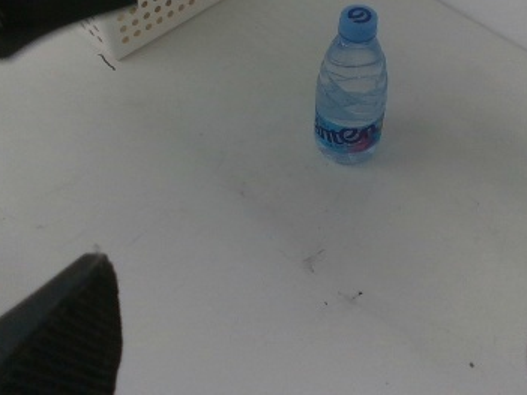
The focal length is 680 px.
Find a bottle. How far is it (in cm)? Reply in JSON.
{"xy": [353, 87], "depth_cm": 58.2}
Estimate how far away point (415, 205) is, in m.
0.65
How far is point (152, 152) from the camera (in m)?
0.67
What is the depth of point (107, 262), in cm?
11.2
